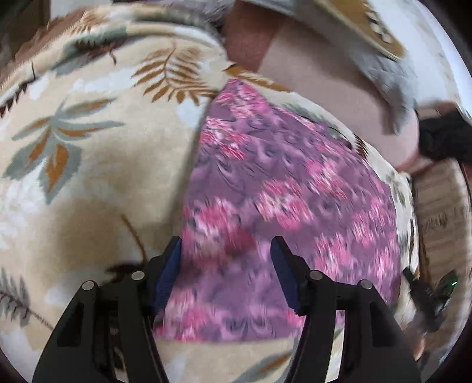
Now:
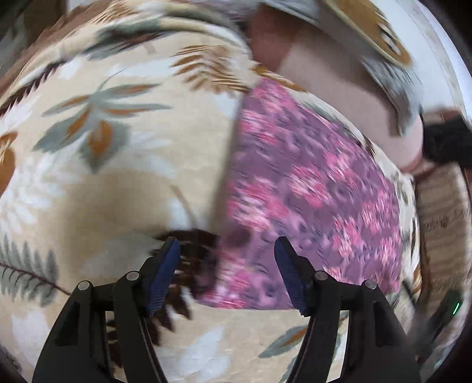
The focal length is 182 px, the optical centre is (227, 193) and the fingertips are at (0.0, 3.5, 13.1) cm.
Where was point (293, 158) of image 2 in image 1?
[264, 172]
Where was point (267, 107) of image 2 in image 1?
[235, 113]
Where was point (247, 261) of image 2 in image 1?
[203, 297]
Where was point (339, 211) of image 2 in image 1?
[323, 230]
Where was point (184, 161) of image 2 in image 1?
[135, 184]
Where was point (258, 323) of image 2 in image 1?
[226, 353]
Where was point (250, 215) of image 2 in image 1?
[205, 246]
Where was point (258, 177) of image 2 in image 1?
[218, 200]
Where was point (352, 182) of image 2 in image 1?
[340, 192]
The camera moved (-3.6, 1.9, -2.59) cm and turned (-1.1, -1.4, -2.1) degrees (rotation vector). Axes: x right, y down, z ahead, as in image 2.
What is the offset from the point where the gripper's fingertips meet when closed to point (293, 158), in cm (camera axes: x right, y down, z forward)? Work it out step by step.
In image 1: (264, 172)
Lens distortion: too large to triangulate
Depth ≈ 21.2 cm
Right of the camera ≈ 8.2 cm
Down from the camera ≈ -4.3 cm
Offset = (right, down, depth) − fingertips = (8.2, -4.3, 21.2) − (0.0, 3.5, 13.1) = (8.2, -7.8, 8.1) cm
Between the fingers? no
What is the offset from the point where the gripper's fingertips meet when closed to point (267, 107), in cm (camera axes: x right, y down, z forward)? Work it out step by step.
In image 1: (235, 113)
Lens distortion: too large to triangulate
Depth ≈ 22.4 cm
Right of the camera ≈ 5.4 cm
Down from the camera ≈ -11.6 cm
Offset = (right, down, depth) − fingertips = (5.4, -11.6, 22.4) − (0.0, 3.5, 13.1) = (5.4, -15.1, 9.3) cm
Between the fingers? no
